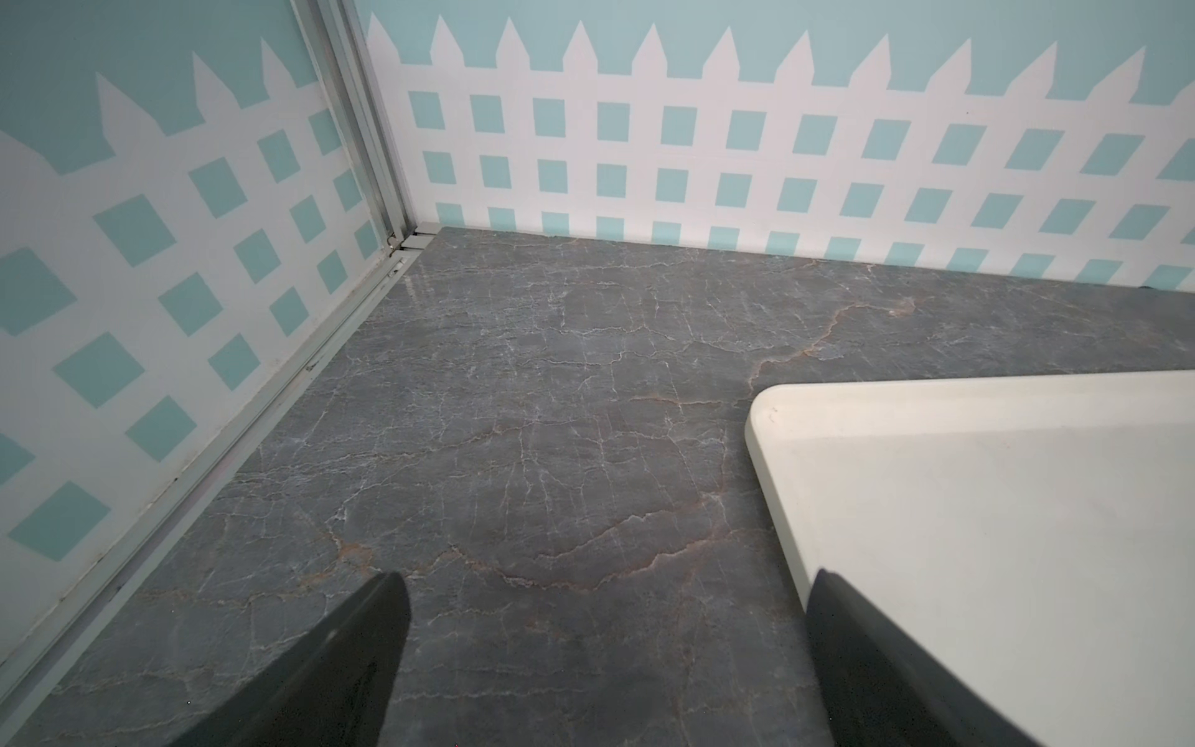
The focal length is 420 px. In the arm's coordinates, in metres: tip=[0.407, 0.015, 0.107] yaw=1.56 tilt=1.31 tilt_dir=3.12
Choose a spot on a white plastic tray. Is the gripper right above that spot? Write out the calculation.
White plastic tray: pixel (998, 502)
Where the gripper would land: (595, 707)
Offset right in the picture ≈ 0.209 m
Offset up in the picture ≈ 0.079 m
Picture right, in the arm's axes = (cos(yaw), sin(yaw)) = (cos(1.56), sin(1.56)) = (0.011, 1.000)
Picture up, in the arm's axes = (-sin(yaw), cos(yaw)) = (-1.000, 0.011)
Move = offset right × picture right + offset up × picture up = 0.209 × (0.011, 1.000) + 0.079 × (-1.000, 0.011) = (-0.077, 0.210) m
Target = tip + move = (0.407, 0.015) + (-0.077, 0.210) = (0.330, 0.225) m
Length of the move = √((-0.077)² + 0.210²) = 0.224 m
Lined up (within 0.02 m)? 0.224 ≥ 0.02, so no
